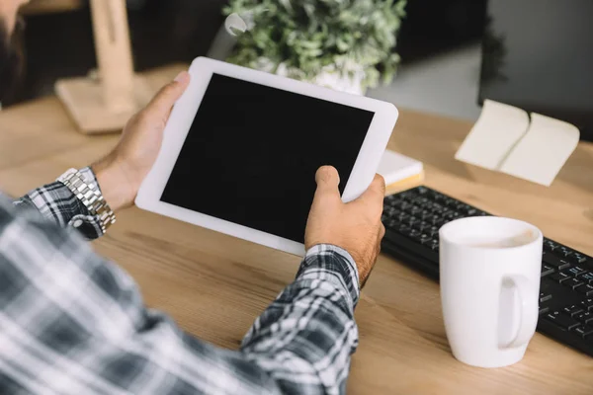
**Question:** Need to know how long the white ceramic mug at pixel (490, 287) is before moving on. I need it in millimetres. Just the number.
**Answer:** 121

**Question:** teleop here, will the white tablet at pixel (260, 152) fit between the pads at 200 mm open?
**Answer:** no

**Question:** what depth is the wristwatch at
I need it in millimetres. Just the number.
**Answer:** 1184

**Question:** Need the wristwatch's length. I need it in millimetres. Just the number.
**Answer:** 71

**Question:** Which is farther out, the white tablet at pixel (260, 152) or the white ceramic mug at pixel (490, 287)?
**Answer:** white tablet

